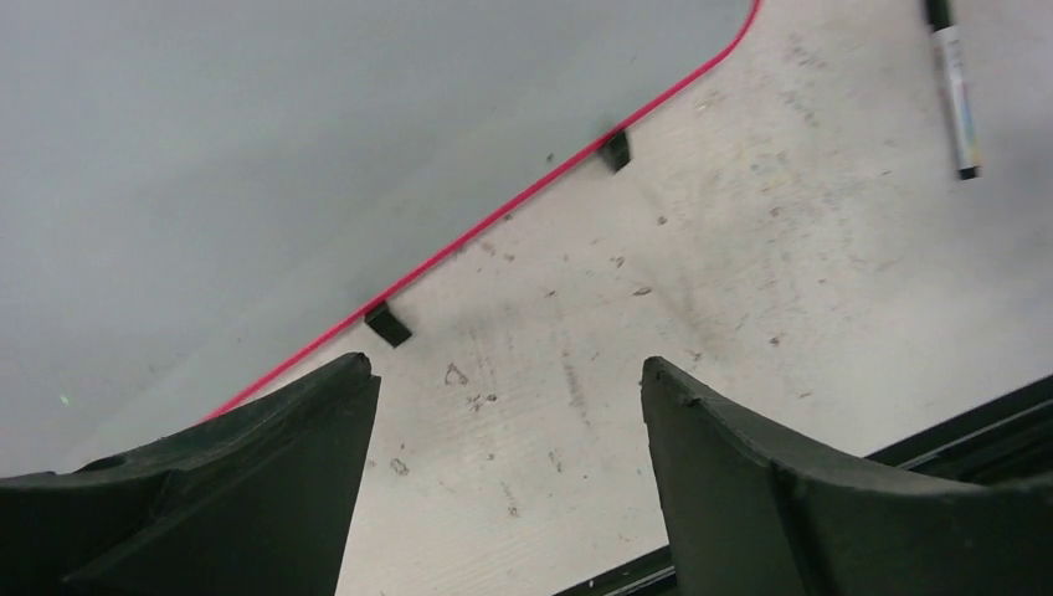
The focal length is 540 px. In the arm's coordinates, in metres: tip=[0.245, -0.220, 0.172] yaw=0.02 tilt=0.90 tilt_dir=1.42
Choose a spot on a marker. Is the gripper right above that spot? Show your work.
Marker: pixel (941, 25)
Going straight down, the gripper lands at: (459, 334)
Error right in the image: about 0.312 m
Error up in the image: about 0.202 m
Image right, in the arm's axes = (cos(yaw), sin(yaw)) = (cos(0.02), sin(0.02)) = (1.000, 0.020)
Image up, in the arm's axes = (-sin(yaw), cos(yaw)) = (-0.020, 1.000)
Move = error right * image right + error up * image up = 0.312 * (1.000, 0.020) + 0.202 * (-0.020, 1.000) = (0.308, 0.208) m
Goal = tip + move = (0.245, -0.220) + (0.308, 0.208) = (0.553, -0.012) m
Distance to move = sqrt(0.308^2 + 0.208^2) = 0.372 m
Lined up (within 0.02 m)? 0.372 >= 0.02, so no
